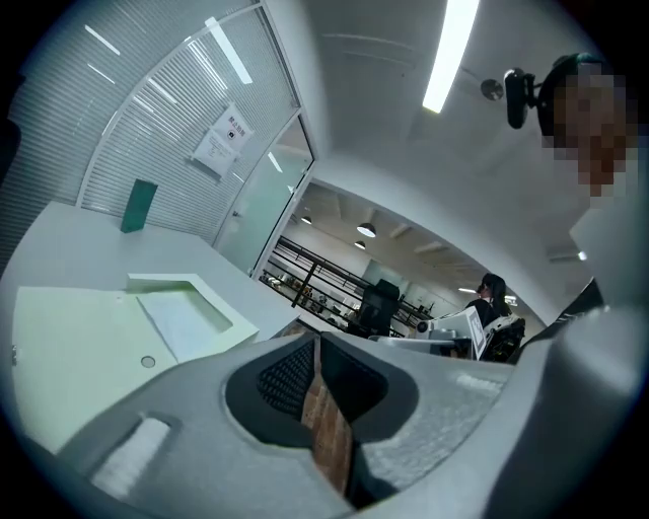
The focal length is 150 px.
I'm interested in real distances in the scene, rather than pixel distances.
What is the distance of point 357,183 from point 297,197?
95.1 cm

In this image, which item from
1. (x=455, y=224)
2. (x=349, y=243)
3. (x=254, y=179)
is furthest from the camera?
(x=349, y=243)

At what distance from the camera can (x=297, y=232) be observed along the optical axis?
435.4 centimetres

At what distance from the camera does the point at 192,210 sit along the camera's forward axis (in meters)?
0.928

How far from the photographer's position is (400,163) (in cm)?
213.4

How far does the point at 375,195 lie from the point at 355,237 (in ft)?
6.681

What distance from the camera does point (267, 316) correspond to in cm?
57.7

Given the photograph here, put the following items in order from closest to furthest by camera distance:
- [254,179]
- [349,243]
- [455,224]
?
1. [254,179]
2. [455,224]
3. [349,243]

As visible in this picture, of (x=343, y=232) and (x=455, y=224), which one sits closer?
(x=455, y=224)

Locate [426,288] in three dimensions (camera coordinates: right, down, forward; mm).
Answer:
(2901, 895, 3769)

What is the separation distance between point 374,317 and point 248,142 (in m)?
2.256

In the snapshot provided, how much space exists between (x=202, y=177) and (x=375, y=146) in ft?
8.523

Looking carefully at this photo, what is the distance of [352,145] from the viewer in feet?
7.508

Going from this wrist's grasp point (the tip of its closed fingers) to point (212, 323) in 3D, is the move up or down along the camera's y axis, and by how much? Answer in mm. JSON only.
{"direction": "down", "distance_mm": 141}

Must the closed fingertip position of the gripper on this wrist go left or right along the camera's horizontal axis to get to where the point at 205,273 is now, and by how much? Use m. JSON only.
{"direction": "left", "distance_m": 0.558}

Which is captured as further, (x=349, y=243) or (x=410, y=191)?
(x=349, y=243)

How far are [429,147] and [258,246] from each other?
3.289 metres

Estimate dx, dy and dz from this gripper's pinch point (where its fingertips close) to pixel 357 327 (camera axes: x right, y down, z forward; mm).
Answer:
(400, 794, 1580)

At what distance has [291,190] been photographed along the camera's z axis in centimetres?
214.3

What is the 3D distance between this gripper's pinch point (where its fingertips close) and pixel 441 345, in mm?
126

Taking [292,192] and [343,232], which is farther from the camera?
[343,232]

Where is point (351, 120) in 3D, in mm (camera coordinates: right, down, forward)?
(496, -2396, 2123)

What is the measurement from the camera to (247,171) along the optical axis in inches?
48.36

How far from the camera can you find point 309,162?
85.90 inches

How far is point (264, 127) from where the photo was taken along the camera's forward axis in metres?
1.080

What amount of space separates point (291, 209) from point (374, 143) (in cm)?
185.7

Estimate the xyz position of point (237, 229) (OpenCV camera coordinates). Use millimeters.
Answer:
(-945, -300, 1554)
